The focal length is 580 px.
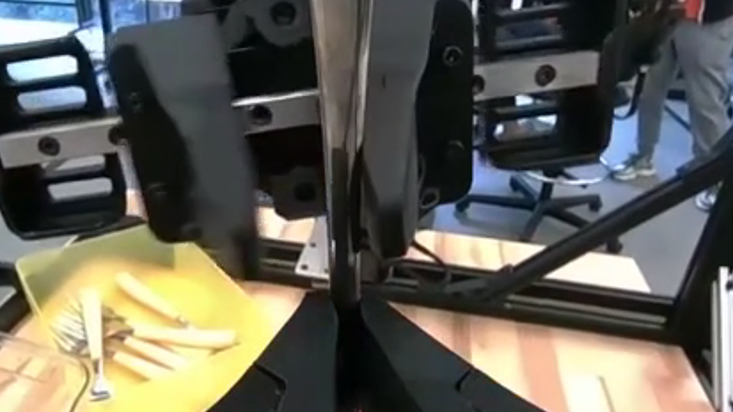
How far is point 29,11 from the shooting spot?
14.659 feet

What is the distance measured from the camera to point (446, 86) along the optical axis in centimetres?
15.5

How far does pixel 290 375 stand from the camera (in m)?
0.071

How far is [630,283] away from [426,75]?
0.718m

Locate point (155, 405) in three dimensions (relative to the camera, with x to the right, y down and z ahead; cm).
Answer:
(-18.6, 17.6, 48.1)

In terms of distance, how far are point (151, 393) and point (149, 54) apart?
1.415 ft

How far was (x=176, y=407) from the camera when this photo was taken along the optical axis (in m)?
0.487

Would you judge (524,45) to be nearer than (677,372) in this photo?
Yes

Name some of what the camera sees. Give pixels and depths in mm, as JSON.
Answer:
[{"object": "silver fork", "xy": [336, 110], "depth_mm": 101}]

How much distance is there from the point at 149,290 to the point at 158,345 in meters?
0.109

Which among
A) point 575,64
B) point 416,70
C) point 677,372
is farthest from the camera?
point 677,372

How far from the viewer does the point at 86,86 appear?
159mm

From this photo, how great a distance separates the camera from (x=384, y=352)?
81 millimetres

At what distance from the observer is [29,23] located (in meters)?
4.490

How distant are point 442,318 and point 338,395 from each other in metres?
0.629

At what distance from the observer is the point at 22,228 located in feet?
0.540

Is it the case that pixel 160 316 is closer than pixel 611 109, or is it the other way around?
pixel 611 109

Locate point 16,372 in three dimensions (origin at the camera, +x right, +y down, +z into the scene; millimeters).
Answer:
(-346, 165, 524)
